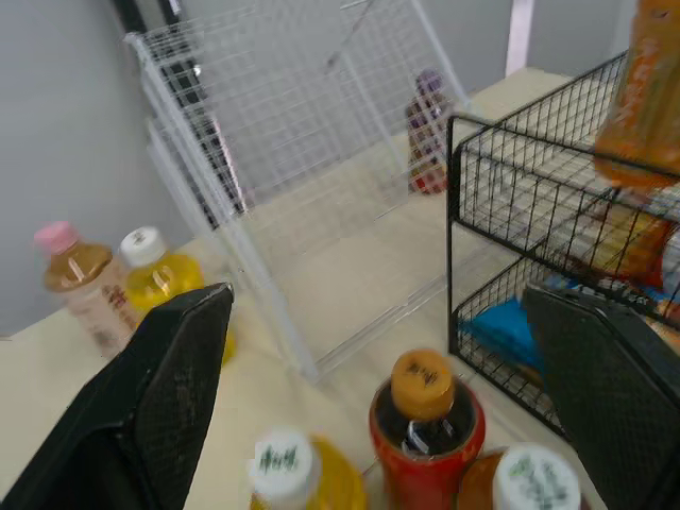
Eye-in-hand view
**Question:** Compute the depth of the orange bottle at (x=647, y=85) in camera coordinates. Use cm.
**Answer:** 23.0 centimetres

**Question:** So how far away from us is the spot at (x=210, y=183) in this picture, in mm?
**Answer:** 306 millimetres

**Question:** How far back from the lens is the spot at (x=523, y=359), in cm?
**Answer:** 31.0 centimetres

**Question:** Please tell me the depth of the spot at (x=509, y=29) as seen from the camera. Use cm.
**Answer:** 91.0 centimetres

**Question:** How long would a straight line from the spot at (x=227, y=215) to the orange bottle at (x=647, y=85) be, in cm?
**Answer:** 27.6 centimetres

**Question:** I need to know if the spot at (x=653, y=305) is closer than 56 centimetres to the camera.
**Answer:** yes

